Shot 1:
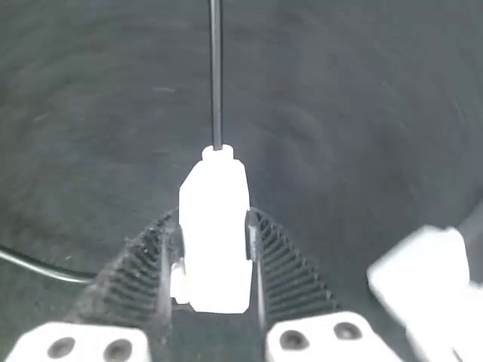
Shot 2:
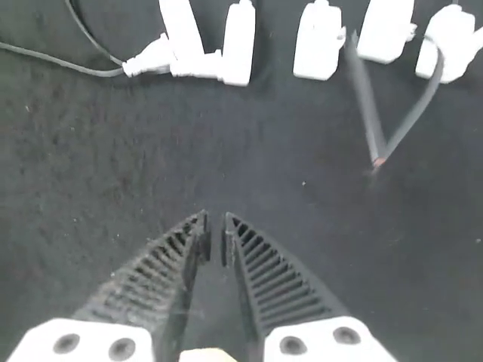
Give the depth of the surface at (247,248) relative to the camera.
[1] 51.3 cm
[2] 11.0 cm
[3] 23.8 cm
2
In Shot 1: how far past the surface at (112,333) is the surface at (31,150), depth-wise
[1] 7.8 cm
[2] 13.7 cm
1
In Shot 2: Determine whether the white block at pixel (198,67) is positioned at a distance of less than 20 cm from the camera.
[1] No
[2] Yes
1
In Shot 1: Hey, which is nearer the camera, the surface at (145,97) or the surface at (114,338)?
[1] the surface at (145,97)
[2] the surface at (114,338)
2
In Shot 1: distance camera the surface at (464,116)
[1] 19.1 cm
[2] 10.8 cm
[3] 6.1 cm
1
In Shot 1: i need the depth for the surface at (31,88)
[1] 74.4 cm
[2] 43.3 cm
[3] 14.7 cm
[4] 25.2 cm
3
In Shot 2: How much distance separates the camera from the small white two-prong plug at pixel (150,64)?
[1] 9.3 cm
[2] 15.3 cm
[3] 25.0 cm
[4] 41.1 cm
3
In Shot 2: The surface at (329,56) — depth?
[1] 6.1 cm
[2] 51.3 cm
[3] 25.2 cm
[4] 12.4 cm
3
